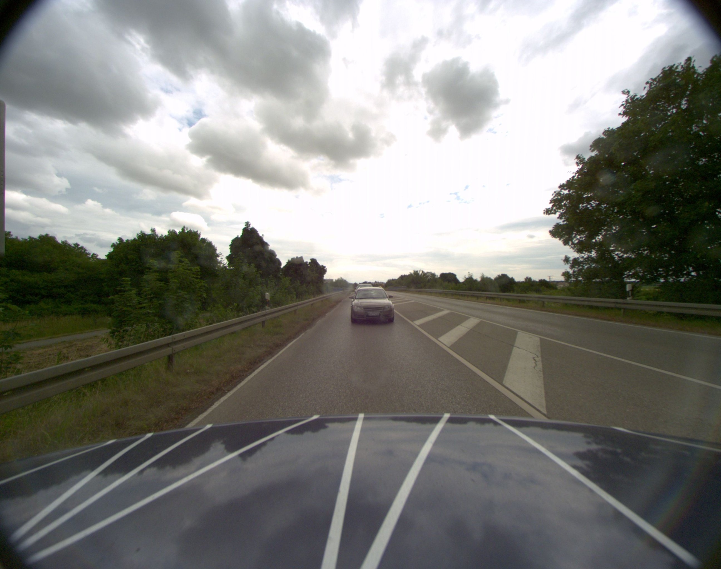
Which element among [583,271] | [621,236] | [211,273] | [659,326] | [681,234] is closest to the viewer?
[659,326]

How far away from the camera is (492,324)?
960 cm

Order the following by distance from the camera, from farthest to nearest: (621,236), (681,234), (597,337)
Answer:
(621,236) → (681,234) → (597,337)

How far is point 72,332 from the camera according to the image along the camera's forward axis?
19.4 metres

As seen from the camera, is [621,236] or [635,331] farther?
[621,236]

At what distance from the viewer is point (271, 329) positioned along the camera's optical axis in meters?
8.47

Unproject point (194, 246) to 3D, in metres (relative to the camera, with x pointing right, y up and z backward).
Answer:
(-16.63, 4.05, -25.15)

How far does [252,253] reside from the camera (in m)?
21.8

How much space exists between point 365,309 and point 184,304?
19.0 ft

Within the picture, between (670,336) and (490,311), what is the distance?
6.92m

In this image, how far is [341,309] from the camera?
1697 centimetres

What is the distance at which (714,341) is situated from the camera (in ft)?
20.4

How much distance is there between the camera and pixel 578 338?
7001 mm

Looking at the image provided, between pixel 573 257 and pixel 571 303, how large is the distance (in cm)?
530

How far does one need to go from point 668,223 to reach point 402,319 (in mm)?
11341

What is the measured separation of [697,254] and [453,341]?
9033 mm

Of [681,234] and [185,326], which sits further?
[681,234]

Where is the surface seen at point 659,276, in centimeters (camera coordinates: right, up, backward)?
(1296, 47, -1104)

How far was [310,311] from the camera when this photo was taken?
558 inches

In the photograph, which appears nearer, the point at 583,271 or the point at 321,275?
the point at 583,271

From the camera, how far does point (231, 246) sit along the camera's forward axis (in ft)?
73.4

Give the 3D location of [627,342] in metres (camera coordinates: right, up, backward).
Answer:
(6.63, -1.39, -6.32)

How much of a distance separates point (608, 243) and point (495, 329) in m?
8.55
